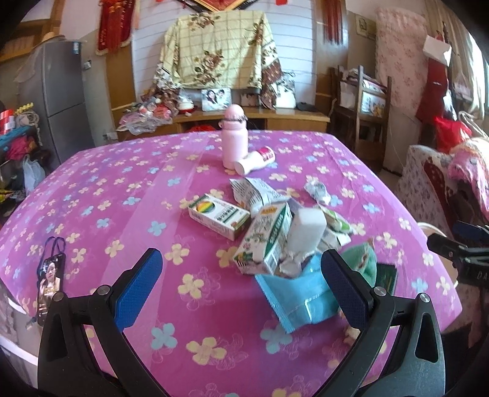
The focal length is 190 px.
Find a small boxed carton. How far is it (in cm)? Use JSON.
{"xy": [218, 215], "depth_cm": 31.3}
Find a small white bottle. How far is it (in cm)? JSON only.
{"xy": [255, 160], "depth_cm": 46.8}
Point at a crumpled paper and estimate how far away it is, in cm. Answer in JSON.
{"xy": [318, 191], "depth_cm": 36.9}
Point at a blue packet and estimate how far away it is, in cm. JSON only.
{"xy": [293, 293], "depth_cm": 16.9}
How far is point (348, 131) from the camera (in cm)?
131.2
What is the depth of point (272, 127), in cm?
143.1
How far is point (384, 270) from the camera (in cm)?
20.8
